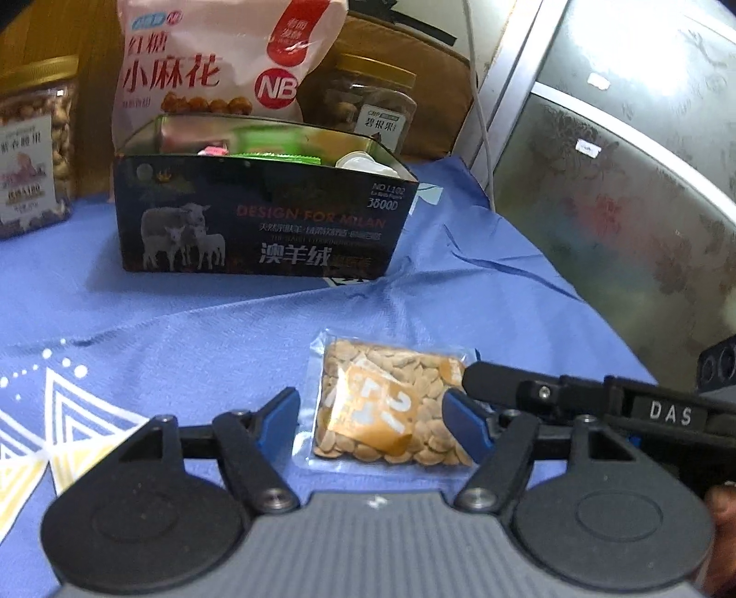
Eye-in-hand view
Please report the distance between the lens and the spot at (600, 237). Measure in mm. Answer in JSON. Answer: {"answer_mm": 429}
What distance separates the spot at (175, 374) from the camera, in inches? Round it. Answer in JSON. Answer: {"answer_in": 6}
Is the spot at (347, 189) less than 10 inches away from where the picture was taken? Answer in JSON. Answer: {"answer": true}
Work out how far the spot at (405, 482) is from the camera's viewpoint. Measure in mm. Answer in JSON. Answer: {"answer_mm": 146}
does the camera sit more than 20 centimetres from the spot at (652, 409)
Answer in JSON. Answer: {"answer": false}
